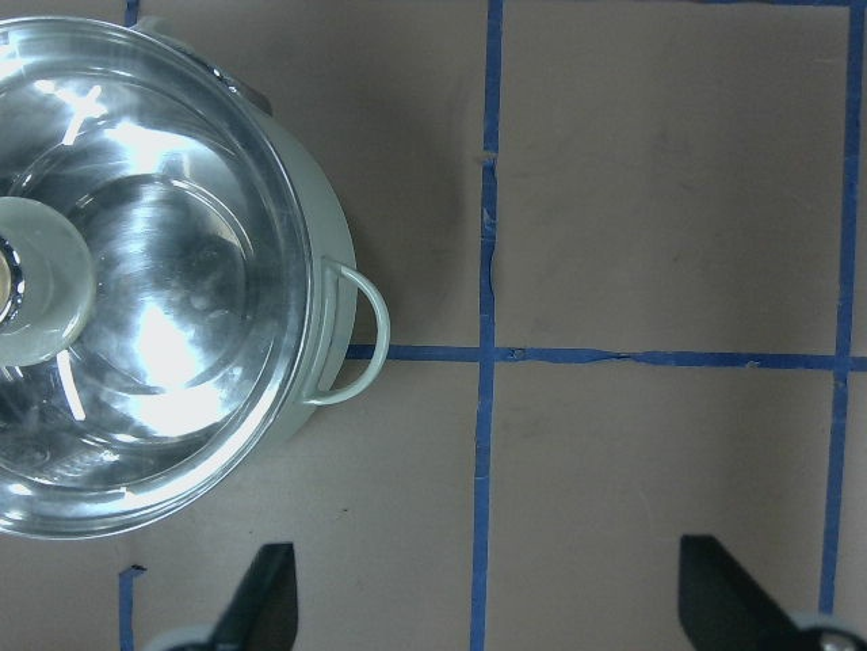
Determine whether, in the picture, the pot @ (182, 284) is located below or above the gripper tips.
above
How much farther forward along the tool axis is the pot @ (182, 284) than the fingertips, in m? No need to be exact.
0.21m
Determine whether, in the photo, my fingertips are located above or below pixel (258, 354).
below
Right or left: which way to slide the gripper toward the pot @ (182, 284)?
left
